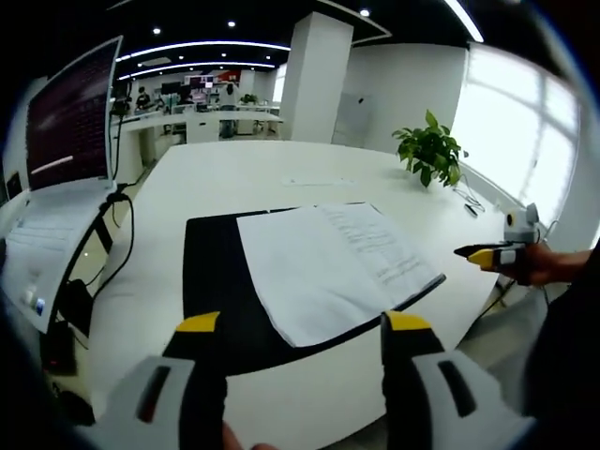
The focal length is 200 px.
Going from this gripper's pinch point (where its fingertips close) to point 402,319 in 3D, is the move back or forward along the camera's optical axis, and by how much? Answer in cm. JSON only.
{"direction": "back", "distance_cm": 2.7}

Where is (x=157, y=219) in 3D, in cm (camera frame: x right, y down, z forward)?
(-32.3, -1.1, 35.7)

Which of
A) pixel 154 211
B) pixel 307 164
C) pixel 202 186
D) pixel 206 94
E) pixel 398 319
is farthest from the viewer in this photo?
pixel 206 94

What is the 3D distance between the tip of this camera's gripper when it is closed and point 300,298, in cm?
16.2

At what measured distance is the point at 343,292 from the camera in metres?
0.286

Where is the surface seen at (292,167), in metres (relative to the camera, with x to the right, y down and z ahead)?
(-0.035, -0.217, 0.724)

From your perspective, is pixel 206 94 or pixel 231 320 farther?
pixel 206 94

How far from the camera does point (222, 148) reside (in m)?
0.828

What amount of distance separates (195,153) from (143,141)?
8.412 feet

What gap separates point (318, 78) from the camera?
2.291 metres

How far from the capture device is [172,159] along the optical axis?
66.3 cm

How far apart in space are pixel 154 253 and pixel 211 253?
0.116m

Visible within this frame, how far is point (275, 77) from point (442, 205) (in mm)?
7599

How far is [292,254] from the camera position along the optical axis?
343mm

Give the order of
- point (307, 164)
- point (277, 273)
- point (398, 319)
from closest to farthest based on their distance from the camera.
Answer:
point (398, 319) → point (277, 273) → point (307, 164)

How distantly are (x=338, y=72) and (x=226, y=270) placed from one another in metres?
3.213

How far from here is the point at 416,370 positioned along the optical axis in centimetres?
4.9

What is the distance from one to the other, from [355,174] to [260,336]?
2.356 ft

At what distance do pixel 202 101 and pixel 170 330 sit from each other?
16.986 ft

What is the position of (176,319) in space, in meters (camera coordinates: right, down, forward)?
(-0.169, 0.127, 0.204)

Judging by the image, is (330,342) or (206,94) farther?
(206,94)

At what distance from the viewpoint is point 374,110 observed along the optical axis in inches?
104.91

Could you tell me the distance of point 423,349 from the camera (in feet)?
0.203

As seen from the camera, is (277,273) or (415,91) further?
(415,91)

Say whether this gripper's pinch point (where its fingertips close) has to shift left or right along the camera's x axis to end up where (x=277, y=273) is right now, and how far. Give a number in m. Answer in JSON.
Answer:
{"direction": "left", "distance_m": 0.043}

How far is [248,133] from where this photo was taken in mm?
4539

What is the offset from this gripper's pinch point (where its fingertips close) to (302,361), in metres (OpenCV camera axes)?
(-0.004, 0.107, 0.082)
